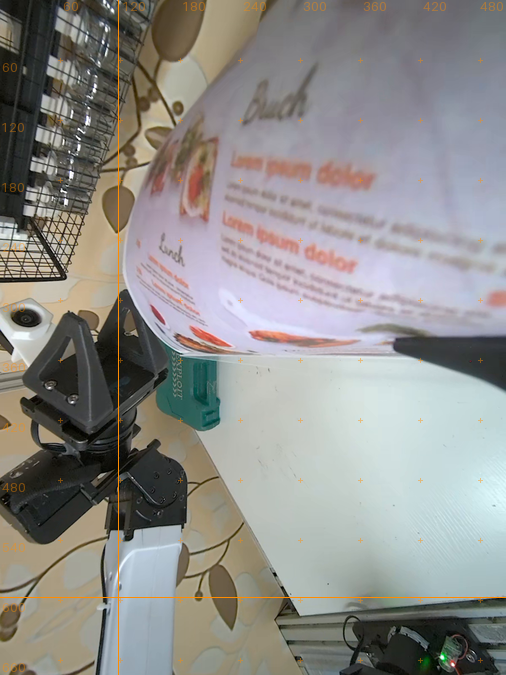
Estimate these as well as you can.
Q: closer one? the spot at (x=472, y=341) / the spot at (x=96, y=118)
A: The spot at (x=472, y=341).
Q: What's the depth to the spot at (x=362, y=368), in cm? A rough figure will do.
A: 46 cm.
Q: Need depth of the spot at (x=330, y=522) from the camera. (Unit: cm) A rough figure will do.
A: 53 cm.
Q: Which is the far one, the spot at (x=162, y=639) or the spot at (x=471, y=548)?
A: The spot at (x=471, y=548).
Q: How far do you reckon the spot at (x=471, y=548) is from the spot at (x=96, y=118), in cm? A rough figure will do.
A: 63 cm.
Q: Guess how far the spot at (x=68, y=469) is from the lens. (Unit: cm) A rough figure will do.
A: 24 cm.
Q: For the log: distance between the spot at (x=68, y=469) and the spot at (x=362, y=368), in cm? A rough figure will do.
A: 38 cm.
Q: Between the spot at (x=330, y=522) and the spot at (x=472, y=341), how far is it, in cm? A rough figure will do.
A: 59 cm.
